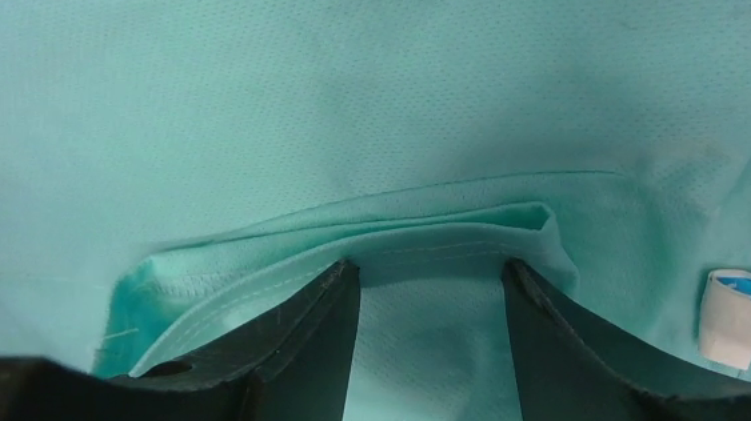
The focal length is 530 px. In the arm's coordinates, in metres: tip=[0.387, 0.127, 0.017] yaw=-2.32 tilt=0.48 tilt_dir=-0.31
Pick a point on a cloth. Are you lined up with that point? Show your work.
Cloth: at (428, 81)
Going straight down, the gripper lands at: (429, 272)
Offset right in the picture ≈ 0.001 m
Offset up in the picture ≈ 0.054 m
Picture right, in the arm's axes = (cos(yaw), sin(yaw)) = (cos(-2.32), sin(-2.32)) = (-0.681, -0.732)
Picture up, in the arm's axes = (-sin(yaw), cos(yaw)) = (0.732, -0.681)
Move = offset right × picture right + offset up × picture up = 0.001 × (-0.681, -0.732) + 0.054 × (0.732, -0.681) = (0.039, -0.038) m
Goal = tip + move = (0.387, 0.127) + (0.039, -0.038) = (0.426, 0.089) m
Distance to move = √(0.039² + (-0.038)²) = 0.054 m
Lined up (within 0.02 m)? 0.054 ≥ 0.02, so no
